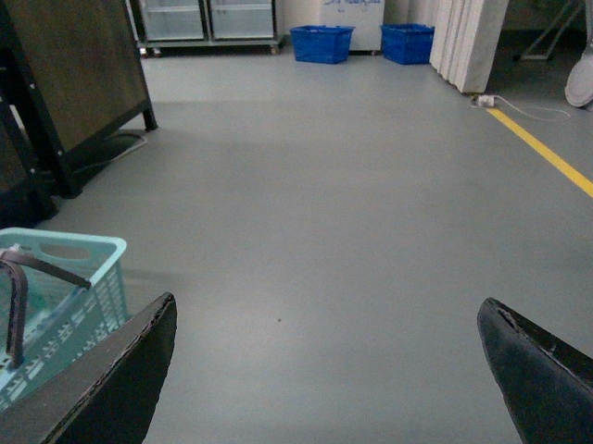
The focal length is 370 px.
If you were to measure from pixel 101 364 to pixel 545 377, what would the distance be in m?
0.090

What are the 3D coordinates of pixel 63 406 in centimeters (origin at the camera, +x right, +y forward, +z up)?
(-3.9, 6.2, -3.0)

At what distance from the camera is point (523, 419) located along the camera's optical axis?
0.273 feet

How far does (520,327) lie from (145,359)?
0.085 meters

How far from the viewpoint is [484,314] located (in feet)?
0.319

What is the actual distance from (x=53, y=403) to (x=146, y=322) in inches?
0.94

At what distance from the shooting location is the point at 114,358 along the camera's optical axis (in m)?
0.072

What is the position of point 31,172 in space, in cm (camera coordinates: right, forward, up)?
(-77.5, 106.9, 15.8)

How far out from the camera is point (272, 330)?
0.759 metres

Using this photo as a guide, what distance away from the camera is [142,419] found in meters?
0.082

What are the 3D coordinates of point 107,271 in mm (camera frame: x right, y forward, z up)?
(-334, 649, -80)

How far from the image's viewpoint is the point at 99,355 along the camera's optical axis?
73 mm

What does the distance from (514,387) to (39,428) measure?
9.6 cm

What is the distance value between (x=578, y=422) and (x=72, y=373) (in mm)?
96

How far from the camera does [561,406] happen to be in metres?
0.073

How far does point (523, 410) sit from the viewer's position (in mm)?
83

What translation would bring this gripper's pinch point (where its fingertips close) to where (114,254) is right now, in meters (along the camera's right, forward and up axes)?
(-0.338, 0.563, -0.029)

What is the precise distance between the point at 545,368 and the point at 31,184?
129.8 cm

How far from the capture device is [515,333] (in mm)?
84
